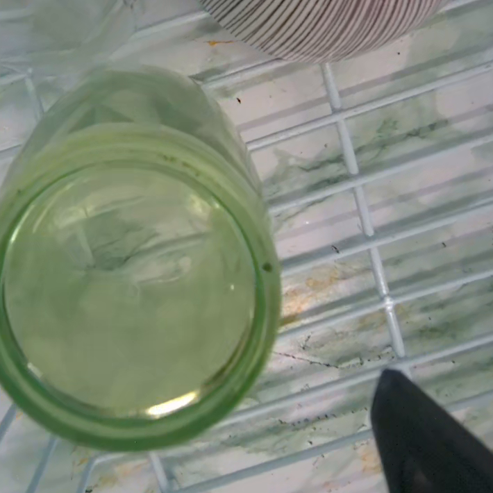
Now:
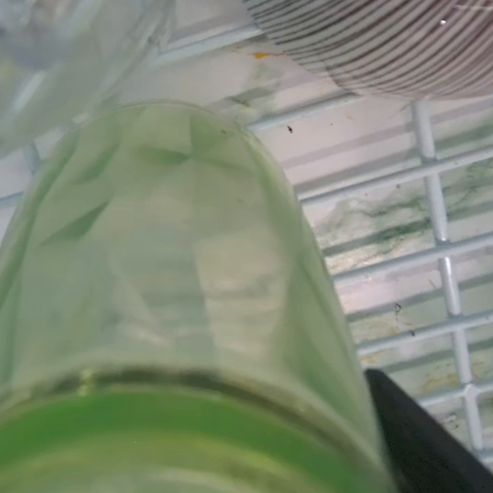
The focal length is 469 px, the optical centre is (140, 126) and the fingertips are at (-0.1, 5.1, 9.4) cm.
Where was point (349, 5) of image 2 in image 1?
out of view
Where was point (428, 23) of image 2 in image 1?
out of view
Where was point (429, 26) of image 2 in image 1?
out of view
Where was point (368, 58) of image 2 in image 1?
[272, 19]
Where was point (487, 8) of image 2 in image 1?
out of view
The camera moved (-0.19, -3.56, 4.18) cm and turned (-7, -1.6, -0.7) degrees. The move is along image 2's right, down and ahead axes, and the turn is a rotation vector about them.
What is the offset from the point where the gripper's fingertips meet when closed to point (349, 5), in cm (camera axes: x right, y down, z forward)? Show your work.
In image 1: out of view, so can't triangulate
Estimated depth ≈ 8.9 cm
Right of the camera ≈ 3.9 cm
Down from the camera ≈ -2.1 cm
From the fingertips = (right, down, depth) - fingertips = (3.9, -2.1, 8.9) - (-0.1, 5.1, 9.4) = (4.0, -7.2, -0.5) cm
Between the fingers? no
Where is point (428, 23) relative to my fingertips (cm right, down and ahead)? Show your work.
In image 1: out of view, so can't triangulate
Estimated depth ≈ 8.5 cm
Right of the camera ≈ 5.2 cm
Down from the camera ≈ -1.7 cm
From the fingertips = (right, down, depth) - fingertips = (5.2, -1.7, 8.5) - (-0.1, 5.1, 9.4) = (5.3, -6.8, -0.9) cm
Between the fingers? no
